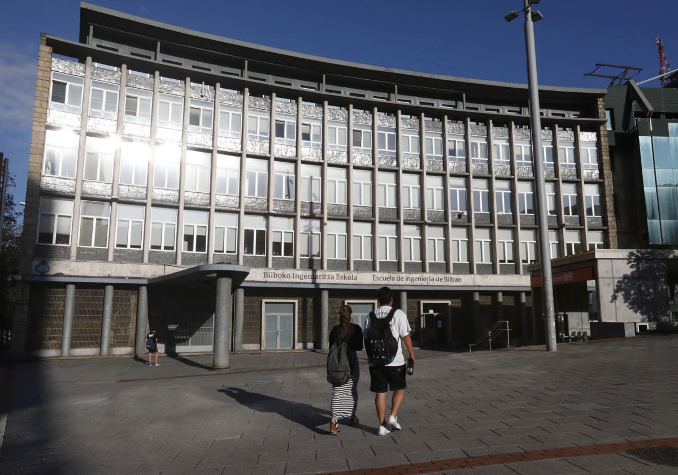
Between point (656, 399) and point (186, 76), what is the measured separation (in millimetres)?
26498

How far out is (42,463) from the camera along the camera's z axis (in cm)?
536

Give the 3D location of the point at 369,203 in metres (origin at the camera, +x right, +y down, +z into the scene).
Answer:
(1.92, -2.17, 29.62)

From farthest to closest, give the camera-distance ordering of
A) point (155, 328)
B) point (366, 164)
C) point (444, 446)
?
1. point (366, 164)
2. point (155, 328)
3. point (444, 446)

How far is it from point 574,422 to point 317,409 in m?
4.02

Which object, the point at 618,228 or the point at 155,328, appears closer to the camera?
the point at 155,328

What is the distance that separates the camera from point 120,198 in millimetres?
24453

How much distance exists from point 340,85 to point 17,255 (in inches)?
1206

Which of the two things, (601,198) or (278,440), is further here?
(601,198)

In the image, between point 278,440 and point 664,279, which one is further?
point 664,279

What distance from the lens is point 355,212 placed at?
29188 millimetres

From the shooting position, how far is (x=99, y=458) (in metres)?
5.54

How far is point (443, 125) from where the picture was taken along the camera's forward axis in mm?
31766

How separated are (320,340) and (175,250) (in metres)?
9.53

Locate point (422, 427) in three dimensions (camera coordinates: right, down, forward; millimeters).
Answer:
(1172, 2647, 6508)

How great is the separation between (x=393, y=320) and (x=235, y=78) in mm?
24342

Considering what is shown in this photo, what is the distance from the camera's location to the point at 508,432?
6027mm

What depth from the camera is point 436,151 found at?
104 feet

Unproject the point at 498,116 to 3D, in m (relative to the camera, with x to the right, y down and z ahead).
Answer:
(11.07, -8.40, 32.44)

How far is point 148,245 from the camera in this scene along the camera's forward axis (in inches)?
968

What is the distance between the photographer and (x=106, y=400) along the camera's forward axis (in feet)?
32.6

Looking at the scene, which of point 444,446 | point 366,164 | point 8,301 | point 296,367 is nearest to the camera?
point 444,446

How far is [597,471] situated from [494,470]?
940 mm
